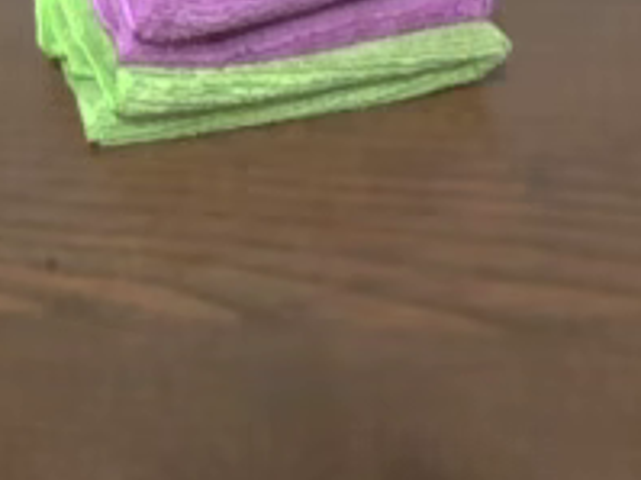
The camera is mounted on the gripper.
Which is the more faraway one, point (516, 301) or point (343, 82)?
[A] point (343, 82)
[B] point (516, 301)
A
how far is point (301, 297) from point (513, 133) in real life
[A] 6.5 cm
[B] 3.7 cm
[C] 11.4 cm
C
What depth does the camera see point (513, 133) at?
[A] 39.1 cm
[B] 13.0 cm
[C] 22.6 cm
A
